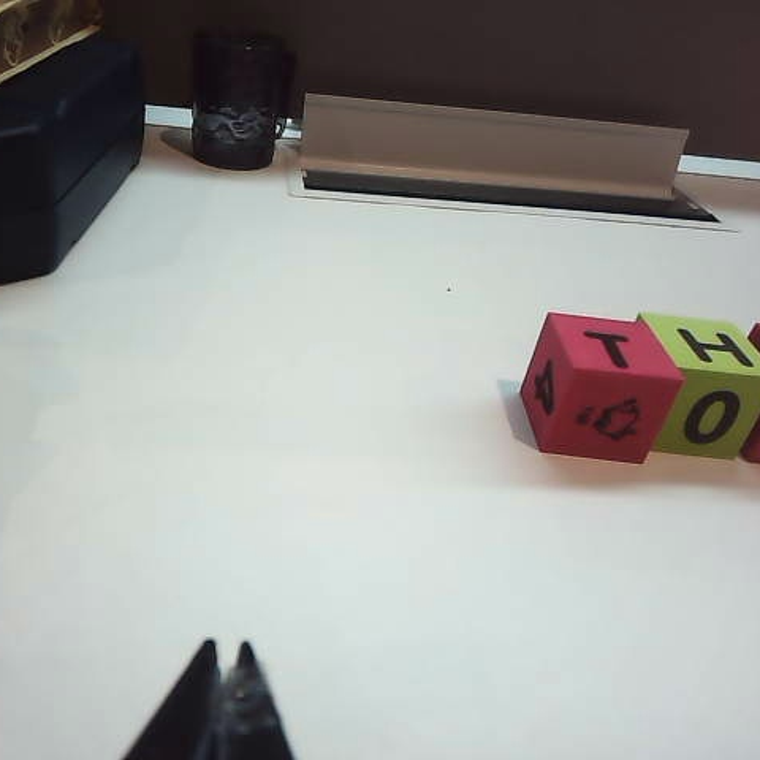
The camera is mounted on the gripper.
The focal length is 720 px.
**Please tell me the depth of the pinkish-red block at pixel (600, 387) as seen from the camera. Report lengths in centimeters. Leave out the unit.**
32.4

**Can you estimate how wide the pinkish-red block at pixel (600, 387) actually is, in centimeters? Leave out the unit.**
7.1

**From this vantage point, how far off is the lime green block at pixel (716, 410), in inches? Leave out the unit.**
13.4

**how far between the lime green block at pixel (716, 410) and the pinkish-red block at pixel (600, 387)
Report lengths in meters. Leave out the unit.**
0.065

